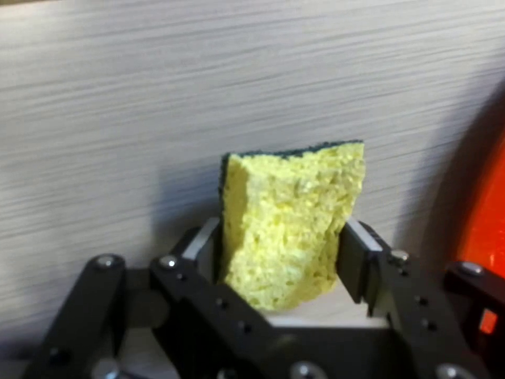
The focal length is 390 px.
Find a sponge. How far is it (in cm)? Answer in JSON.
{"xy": [288, 190], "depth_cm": 13.2}
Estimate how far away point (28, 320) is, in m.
0.156
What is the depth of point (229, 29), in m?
0.138
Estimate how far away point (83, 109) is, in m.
0.135
